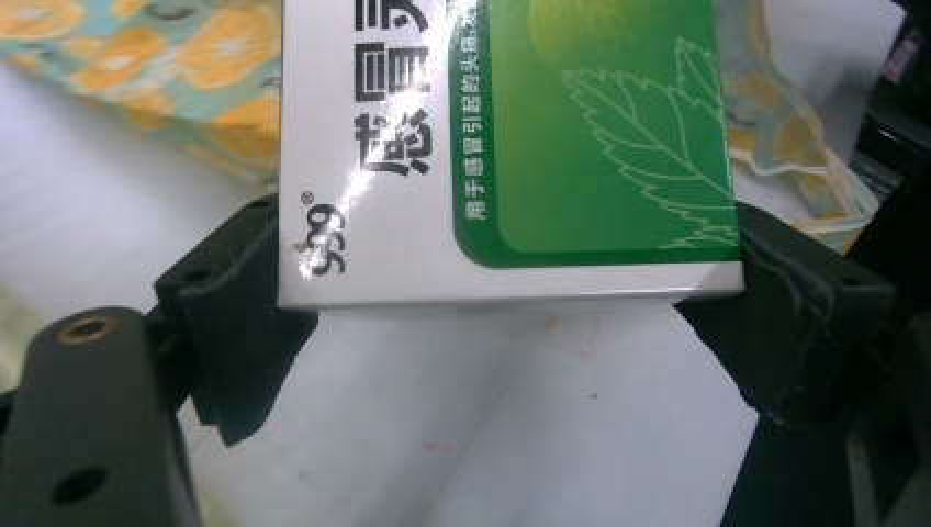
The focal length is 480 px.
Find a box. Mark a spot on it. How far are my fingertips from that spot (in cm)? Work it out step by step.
Where the fingertips would meet: at (486, 243), depth ≈ 10.8 cm
Box: at (506, 172), depth ≈ 7.1 cm
Ahead = object depth − fingertip depth = 7.1 − 10.8 = -3.7 cm
Right of the fingertips ≈ 0.1 cm
Down from the fingertips ≈ -0.9 cm
Straight-line distance = √(ahead² + right² + down²) = √((-3.7)² + 0.1² + (-0.9)²) = 3.8 cm
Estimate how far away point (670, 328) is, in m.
0.244
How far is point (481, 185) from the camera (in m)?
0.071
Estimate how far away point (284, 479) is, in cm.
19.4
